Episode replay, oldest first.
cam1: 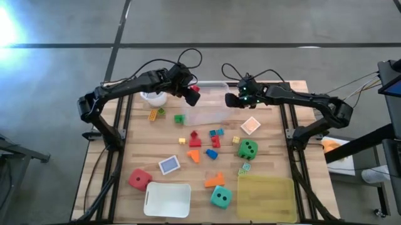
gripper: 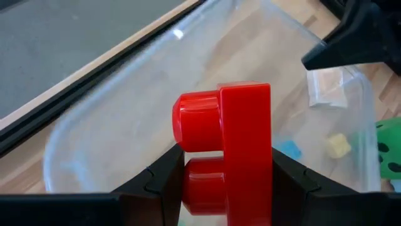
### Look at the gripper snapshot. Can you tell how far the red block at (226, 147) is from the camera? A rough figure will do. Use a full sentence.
The red block at (226, 147) sits 8 centimetres from the camera.

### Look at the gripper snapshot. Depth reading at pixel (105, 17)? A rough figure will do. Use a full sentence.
The camera is separated from pixel (105, 17) by 126 centimetres.

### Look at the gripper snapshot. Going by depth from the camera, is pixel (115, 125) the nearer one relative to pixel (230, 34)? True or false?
True.

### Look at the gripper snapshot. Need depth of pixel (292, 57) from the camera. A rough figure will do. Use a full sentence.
The estimated depth of pixel (292, 57) from the camera is 40 centimetres.

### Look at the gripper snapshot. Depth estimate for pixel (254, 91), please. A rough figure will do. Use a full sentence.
The z-distance from the camera to pixel (254, 91) is 7 centimetres.

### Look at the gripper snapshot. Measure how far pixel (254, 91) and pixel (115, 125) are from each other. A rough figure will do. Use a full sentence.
Measured point to point, pixel (254, 91) and pixel (115, 125) are 26 centimetres apart.

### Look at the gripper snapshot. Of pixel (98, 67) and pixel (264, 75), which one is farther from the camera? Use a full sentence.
Comparing pixel (264, 75) with pixel (98, 67), the object at greater depth is pixel (264, 75).

